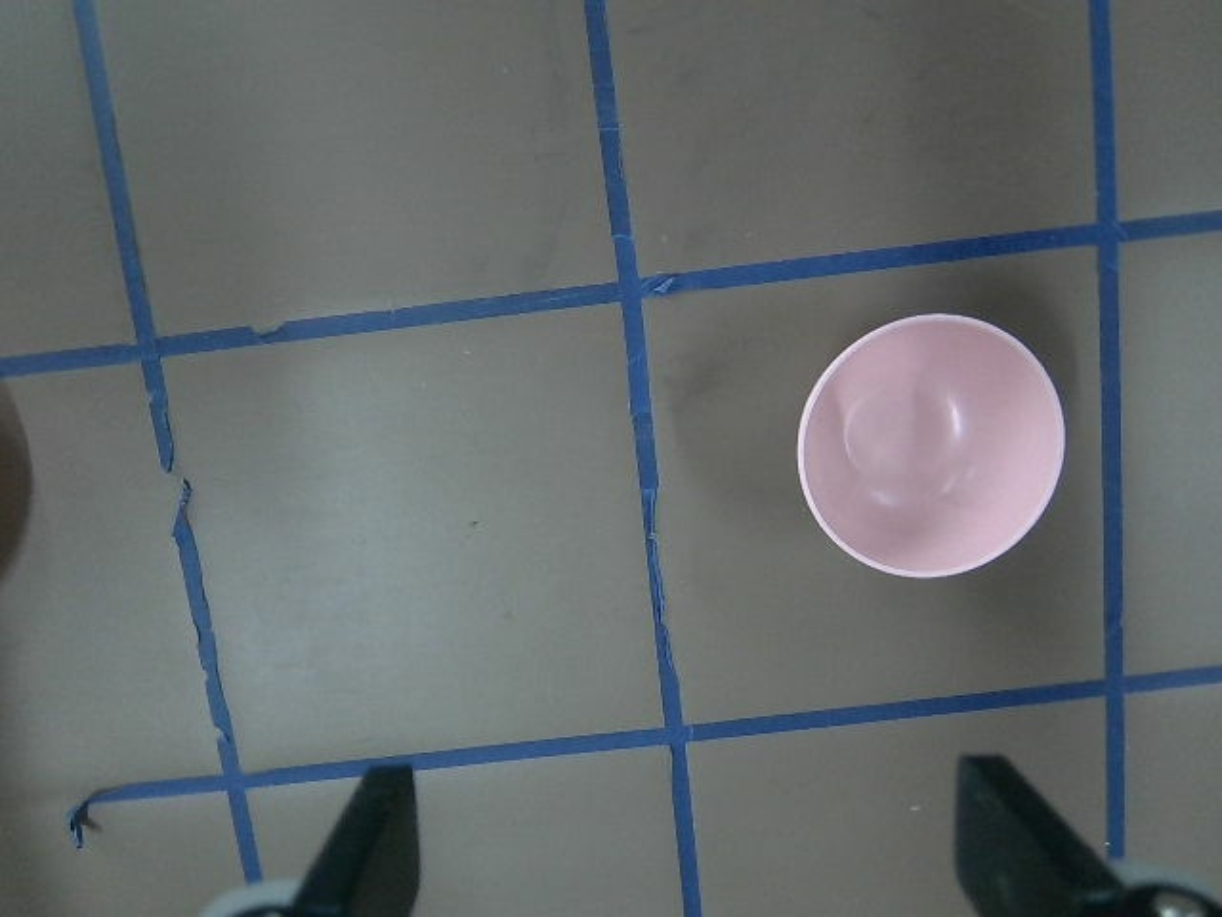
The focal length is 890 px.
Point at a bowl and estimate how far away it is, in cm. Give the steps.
Location: (930, 434)
Edges: (931, 314), (931, 575)
Apparent size = 575 − 314 = 261 px
True size ≈ 11.9 cm
Depth = focal length × true size ÷ apparent size = 890 × 11.9 ÷ 261 = 40.6 cm
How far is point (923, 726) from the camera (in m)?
0.477
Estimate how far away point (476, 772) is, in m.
0.482
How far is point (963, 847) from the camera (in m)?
0.143
